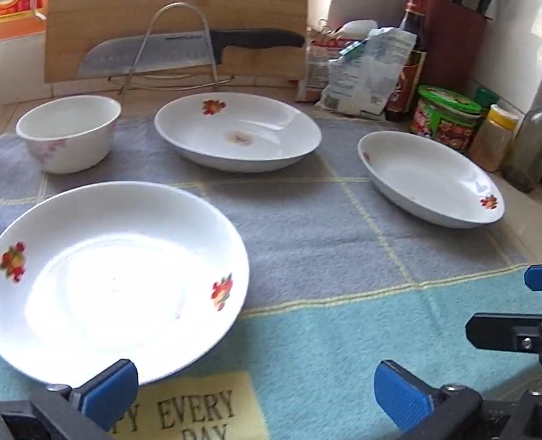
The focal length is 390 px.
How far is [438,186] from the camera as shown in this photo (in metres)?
0.453

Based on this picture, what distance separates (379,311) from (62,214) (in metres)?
0.252

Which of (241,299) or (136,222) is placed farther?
(136,222)

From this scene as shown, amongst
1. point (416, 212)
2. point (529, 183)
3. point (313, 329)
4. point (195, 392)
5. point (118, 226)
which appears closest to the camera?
point (195, 392)

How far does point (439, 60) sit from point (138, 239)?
55.6 centimetres

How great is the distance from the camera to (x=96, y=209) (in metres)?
0.284

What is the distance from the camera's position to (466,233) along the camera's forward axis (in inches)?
15.01

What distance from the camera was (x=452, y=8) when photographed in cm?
51.1

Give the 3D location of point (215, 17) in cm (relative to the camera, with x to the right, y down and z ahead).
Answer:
(-7.0, -27.3, 46.7)

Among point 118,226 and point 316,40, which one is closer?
point 118,226

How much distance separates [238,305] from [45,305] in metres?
0.131

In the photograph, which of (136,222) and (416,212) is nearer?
(136,222)

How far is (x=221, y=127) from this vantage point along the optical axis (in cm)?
46.1

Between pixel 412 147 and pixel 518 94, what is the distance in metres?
0.254

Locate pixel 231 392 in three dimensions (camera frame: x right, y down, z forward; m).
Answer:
(-0.023, 0.098, 0.205)

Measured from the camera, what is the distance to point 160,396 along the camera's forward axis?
19.5 centimetres

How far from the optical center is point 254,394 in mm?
206

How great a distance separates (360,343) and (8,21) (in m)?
0.607

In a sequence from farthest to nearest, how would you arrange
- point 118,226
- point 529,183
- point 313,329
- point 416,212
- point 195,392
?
point 529,183
point 416,212
point 118,226
point 313,329
point 195,392

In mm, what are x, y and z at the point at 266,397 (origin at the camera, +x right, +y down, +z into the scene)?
(-2, 101, 205)

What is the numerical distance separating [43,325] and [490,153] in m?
0.607

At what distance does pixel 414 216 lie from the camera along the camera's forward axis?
386 millimetres

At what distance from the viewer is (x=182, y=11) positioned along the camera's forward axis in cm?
44.7
